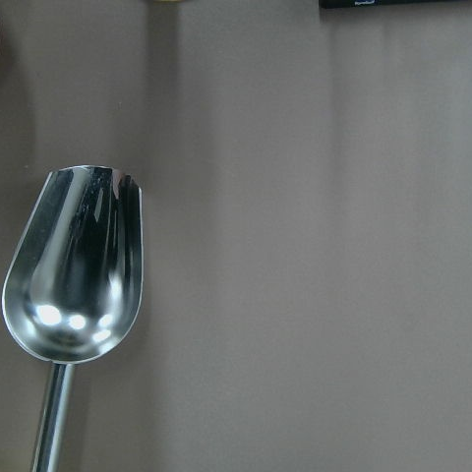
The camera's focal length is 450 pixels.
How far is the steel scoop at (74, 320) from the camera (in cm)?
31.7
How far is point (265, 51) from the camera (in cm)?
36.2
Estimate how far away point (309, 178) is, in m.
0.369
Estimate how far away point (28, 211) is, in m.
0.359
